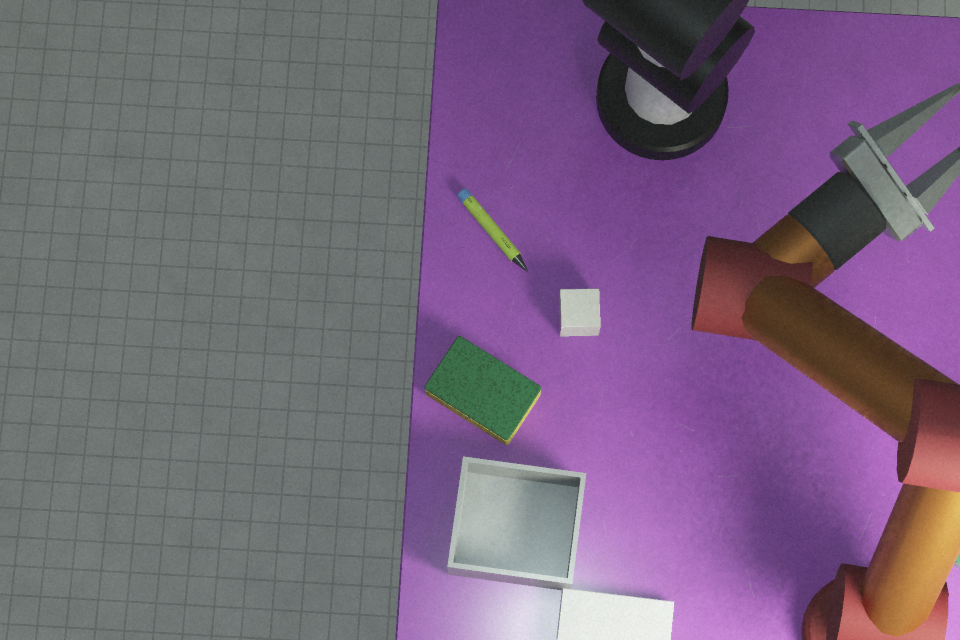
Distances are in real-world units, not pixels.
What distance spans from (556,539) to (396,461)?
916 millimetres

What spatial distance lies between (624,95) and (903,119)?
0.39 metres

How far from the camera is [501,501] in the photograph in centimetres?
213.8

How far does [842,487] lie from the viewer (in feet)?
7.04

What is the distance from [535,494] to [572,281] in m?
0.23

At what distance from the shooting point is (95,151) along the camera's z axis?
10.298 feet

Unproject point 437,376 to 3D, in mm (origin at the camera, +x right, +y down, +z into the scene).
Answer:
(-43, 58, 2139)

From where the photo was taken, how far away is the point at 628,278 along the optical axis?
2.20 meters

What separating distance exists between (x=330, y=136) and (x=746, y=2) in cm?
131.8

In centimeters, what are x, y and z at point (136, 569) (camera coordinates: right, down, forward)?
(-49.0, 35.6, 298.5)

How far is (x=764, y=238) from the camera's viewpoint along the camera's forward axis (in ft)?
6.26

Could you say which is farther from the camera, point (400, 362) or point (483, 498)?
point (400, 362)

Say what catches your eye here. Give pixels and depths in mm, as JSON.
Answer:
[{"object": "sponge", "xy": [482, 390], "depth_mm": 2135}, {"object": "marker", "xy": [491, 228], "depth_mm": 2198}]

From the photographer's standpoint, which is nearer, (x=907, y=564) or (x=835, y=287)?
(x=907, y=564)

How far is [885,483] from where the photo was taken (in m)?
2.15

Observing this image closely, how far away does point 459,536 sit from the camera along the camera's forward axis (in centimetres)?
212.9

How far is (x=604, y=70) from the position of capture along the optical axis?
2.22 meters

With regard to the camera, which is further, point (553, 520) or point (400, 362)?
point (400, 362)
